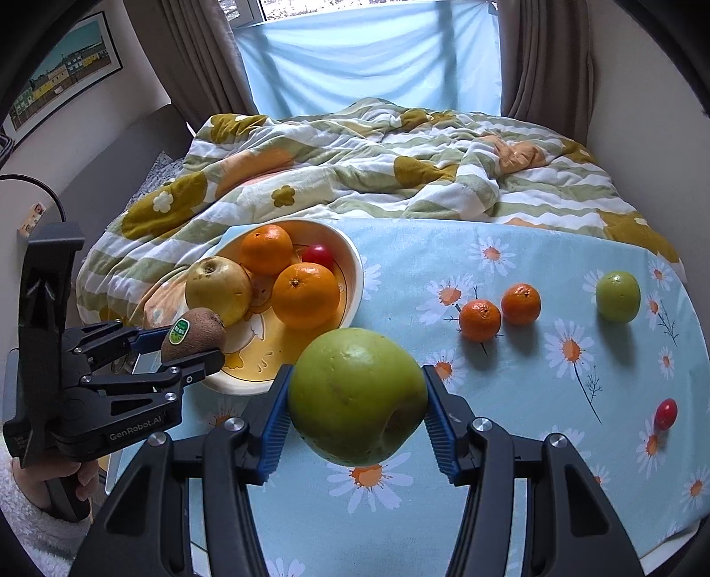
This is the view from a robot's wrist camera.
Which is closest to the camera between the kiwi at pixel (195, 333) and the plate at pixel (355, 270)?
the kiwi
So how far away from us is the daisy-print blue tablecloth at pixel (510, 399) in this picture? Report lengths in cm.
18.4 cm
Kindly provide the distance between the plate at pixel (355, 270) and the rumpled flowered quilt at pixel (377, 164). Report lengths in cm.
53.4 cm
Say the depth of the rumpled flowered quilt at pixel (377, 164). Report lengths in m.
0.648 m
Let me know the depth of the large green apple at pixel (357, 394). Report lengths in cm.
8.0 cm
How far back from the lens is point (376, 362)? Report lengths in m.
0.085 m
